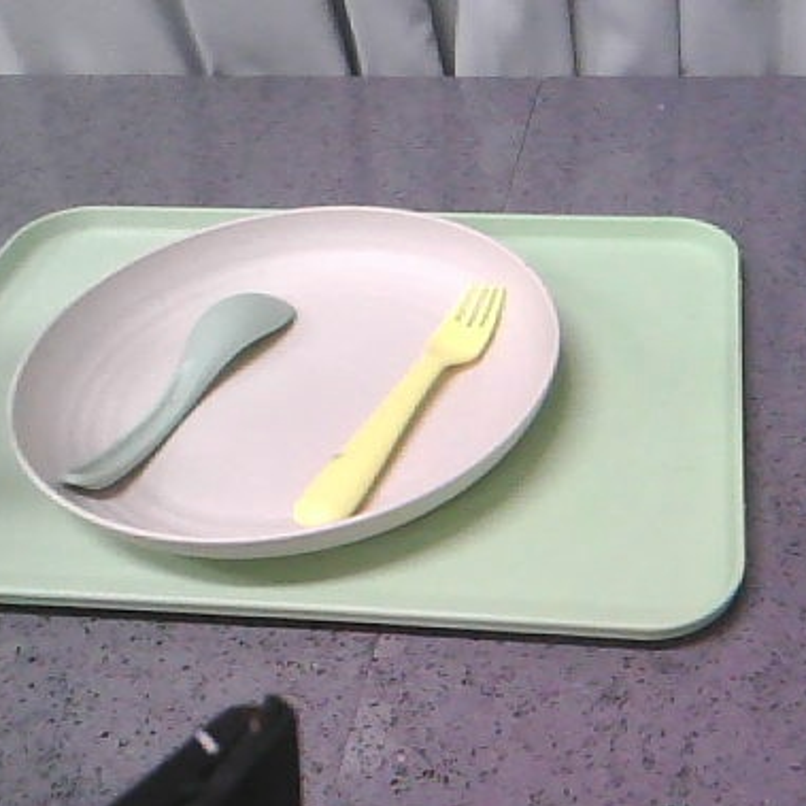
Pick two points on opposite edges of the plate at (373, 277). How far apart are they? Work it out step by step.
Actual size ~ 22.0 cm
Opposite edges: (13, 443), (557, 322)
Size in the image = sqrt((557 - 13)**2 + (443 - 322)**2) = 557 px
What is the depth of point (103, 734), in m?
0.349
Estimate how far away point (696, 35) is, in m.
0.685
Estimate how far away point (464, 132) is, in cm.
65.2
